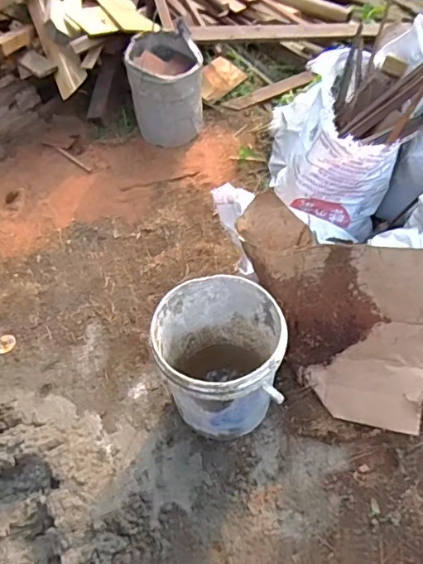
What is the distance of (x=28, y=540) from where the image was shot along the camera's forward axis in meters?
1.10

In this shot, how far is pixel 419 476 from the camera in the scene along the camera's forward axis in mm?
1155

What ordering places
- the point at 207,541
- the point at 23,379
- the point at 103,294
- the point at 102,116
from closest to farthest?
1. the point at 207,541
2. the point at 23,379
3. the point at 103,294
4. the point at 102,116

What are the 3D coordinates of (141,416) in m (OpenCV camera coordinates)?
(-0.186, 0.359, 1.290)

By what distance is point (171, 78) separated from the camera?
5.167 feet

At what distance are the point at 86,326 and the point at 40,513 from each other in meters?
0.52

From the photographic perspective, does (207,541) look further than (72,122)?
No

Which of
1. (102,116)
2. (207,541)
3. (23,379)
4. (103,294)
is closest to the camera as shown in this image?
(207,541)

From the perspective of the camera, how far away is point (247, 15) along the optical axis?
1.92 meters

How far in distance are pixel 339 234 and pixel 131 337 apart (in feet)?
2.19

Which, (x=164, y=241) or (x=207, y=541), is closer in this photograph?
(x=207, y=541)

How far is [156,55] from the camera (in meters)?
1.65

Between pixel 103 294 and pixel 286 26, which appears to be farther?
pixel 286 26

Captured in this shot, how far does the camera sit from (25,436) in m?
1.21

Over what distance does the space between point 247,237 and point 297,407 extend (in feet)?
1.55

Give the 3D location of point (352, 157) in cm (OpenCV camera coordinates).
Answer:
(36.4, -32.0, 126.2)

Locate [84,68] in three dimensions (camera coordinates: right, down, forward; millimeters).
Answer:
(-446, -751, 1740)

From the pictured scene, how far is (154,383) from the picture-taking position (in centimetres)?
133.7

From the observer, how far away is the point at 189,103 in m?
1.68

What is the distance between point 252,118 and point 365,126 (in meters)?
0.58

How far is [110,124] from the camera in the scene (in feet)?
6.04

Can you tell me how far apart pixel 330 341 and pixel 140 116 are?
1062 millimetres

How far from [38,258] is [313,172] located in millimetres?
901
